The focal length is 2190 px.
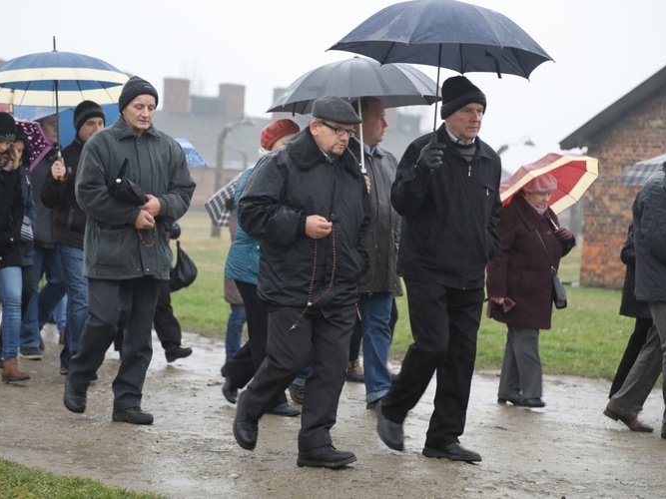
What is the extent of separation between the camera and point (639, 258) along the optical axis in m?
14.8

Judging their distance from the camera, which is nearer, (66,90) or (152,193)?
(152,193)

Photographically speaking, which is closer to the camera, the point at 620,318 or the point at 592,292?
the point at 620,318

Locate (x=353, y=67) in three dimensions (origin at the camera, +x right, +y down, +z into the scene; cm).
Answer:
(15, -132, 1586)

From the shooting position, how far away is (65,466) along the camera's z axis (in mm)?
11541

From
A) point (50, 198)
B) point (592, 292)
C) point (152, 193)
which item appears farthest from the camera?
point (592, 292)

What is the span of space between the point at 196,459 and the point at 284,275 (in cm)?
114

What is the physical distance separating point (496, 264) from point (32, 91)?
5089mm

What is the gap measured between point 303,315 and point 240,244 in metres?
3.15

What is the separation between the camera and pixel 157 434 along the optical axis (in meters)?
13.5

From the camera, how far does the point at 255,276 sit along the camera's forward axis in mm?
14601

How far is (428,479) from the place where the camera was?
11.3 meters

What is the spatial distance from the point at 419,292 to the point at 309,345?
2.73 ft

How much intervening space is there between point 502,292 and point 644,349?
180cm

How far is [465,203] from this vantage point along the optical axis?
12436mm

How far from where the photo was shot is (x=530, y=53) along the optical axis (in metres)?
13.3

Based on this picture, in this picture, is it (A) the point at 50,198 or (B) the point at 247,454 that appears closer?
(B) the point at 247,454

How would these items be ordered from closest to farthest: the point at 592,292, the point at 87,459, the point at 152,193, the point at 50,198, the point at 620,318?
the point at 87,459, the point at 152,193, the point at 50,198, the point at 620,318, the point at 592,292

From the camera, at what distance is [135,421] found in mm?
14051

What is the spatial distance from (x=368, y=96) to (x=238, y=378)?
225cm

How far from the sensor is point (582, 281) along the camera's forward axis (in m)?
45.3

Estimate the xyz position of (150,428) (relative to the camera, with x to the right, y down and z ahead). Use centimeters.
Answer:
(-116, 114, 1385)

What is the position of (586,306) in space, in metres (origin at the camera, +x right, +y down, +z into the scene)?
(4.00, 0.91, 34.54)
